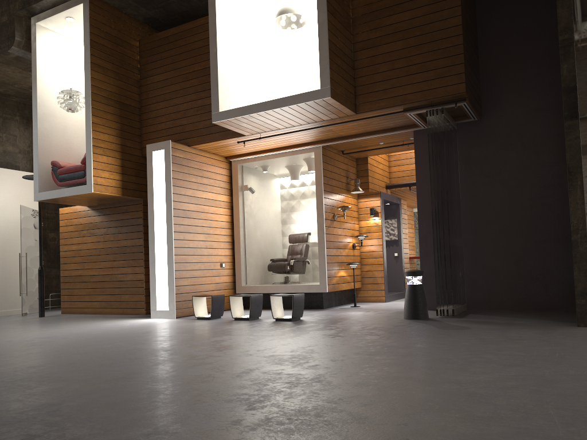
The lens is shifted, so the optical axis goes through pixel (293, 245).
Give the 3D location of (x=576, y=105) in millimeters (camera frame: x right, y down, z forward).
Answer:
(3190, -1582, 5725)

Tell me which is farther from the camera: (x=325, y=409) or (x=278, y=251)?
(x=278, y=251)

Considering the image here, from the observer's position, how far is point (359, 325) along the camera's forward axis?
263 inches

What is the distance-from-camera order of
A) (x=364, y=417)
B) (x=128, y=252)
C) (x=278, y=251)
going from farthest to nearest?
(x=278, y=251), (x=128, y=252), (x=364, y=417)

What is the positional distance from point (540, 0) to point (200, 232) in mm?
6706

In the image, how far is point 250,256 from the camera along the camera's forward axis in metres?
10.5

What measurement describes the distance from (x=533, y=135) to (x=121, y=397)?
7081 mm

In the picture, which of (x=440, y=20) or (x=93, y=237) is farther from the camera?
(x=93, y=237)

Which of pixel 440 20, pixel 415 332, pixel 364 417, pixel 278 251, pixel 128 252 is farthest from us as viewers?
pixel 278 251

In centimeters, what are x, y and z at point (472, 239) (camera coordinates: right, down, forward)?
(287, -10, 816)

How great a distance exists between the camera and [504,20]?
799 centimetres

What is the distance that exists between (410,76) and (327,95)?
134 cm

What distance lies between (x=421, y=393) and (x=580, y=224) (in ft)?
12.4

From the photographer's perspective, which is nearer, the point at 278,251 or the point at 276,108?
the point at 276,108

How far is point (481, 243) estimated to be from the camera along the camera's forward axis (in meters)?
8.08

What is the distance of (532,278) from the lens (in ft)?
25.3

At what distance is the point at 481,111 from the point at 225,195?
16.2ft

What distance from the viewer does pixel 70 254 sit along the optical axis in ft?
35.2

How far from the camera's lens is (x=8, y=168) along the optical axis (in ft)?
39.2

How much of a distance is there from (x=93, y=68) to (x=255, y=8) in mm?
3034

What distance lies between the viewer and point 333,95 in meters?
6.96

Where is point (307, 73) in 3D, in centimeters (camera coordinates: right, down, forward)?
(25, -304, 896)

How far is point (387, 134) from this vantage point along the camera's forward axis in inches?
340
